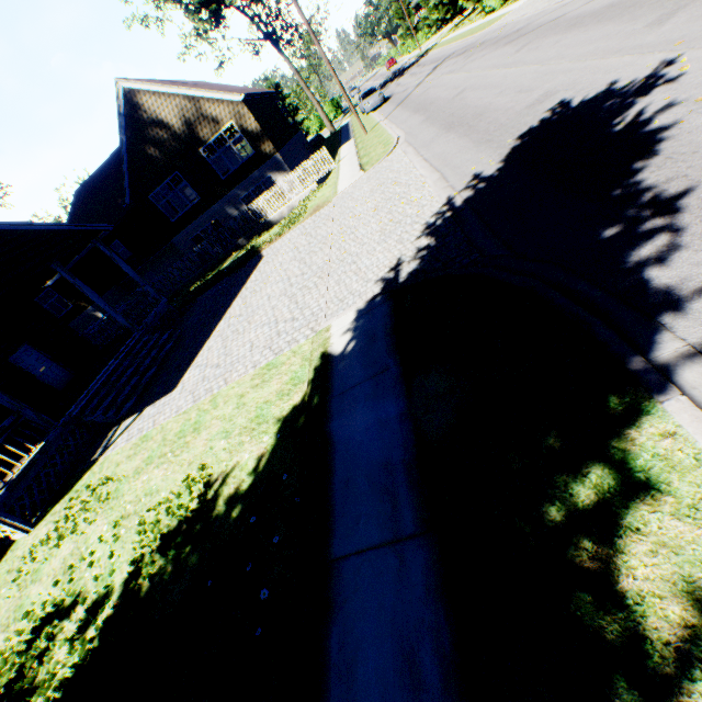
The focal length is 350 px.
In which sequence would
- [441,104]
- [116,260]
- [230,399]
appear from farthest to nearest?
[441,104] → [116,260] → [230,399]

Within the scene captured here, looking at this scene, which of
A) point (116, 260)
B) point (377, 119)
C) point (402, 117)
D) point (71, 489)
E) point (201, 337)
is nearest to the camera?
point (71, 489)

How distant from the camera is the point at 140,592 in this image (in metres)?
4.72

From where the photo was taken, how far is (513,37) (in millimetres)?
16828

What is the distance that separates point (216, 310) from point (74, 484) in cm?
686

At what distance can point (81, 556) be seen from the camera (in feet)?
20.4

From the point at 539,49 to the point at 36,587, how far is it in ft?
67.2

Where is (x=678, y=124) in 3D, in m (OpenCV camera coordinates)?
(4.62, -3.20, 4.95)

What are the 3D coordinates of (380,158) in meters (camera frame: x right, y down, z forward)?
(1.24, -8.18, 14.92)

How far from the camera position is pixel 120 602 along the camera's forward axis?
4.83 metres

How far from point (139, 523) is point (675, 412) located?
717 cm

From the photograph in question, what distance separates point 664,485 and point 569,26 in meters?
16.7

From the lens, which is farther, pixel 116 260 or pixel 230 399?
pixel 116 260

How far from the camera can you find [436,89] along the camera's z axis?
64.8ft

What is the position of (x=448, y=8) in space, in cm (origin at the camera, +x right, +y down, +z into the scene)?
(1229, -4340, 4444)

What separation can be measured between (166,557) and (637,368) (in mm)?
6031

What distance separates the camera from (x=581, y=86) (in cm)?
795

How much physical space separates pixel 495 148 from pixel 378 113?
24.4 metres

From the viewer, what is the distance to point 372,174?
13.8 m

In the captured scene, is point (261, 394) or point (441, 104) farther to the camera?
point (441, 104)

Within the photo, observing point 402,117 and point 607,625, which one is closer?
point 607,625

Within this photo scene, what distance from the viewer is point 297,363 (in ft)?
21.8

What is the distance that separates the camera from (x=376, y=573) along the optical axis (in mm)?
2980
